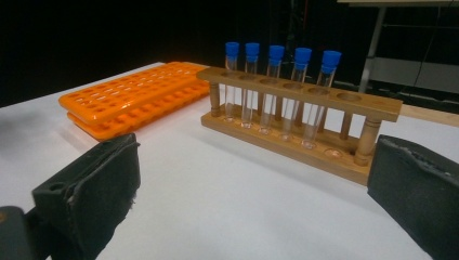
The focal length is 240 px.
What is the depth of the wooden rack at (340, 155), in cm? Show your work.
Actual size ≈ 8.9 cm
Opposite edges: (287, 156), (300, 84)
Apparent size = √((300 − 287)² + (156 − 84)²) = 73 px
Depth = focal length × actual size ÷ apparent size = 240 × 8.9 ÷ 73 = 29.3 cm
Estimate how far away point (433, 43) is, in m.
1.517
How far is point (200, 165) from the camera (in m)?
0.288
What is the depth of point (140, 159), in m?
0.304
